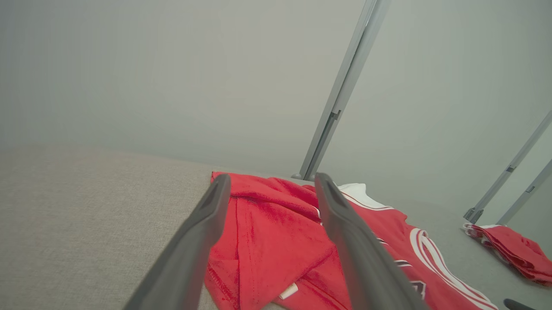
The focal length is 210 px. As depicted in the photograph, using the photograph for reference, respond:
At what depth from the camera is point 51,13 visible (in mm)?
444

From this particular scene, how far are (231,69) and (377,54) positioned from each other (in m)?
0.45

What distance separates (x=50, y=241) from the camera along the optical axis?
0.19m

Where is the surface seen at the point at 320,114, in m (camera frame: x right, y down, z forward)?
(0.149, -0.120, 0.706)

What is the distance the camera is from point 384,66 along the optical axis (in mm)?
673

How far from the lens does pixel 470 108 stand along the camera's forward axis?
2.561 ft

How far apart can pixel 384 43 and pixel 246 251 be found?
0.70m

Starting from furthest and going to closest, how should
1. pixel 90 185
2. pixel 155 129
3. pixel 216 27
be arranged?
pixel 155 129 → pixel 216 27 → pixel 90 185

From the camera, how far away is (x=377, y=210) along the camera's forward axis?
1.366ft

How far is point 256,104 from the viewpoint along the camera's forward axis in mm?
646

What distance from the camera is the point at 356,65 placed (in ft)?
2.17

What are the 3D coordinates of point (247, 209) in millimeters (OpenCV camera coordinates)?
(-40, 85, 306)

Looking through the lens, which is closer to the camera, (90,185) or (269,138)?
(90,185)

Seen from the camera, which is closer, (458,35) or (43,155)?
(43,155)

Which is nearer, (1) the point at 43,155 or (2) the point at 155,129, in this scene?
(1) the point at 43,155

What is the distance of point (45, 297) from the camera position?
15.2 centimetres

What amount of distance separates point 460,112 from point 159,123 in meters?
1.05

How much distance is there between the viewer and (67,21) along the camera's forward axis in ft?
1.50

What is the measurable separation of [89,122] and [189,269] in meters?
0.70

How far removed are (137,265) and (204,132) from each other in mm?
490

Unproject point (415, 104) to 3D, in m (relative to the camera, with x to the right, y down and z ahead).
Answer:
(0.497, -0.164, 0.746)

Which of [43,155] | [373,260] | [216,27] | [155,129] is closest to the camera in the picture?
[373,260]

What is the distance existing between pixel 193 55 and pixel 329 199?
588 mm
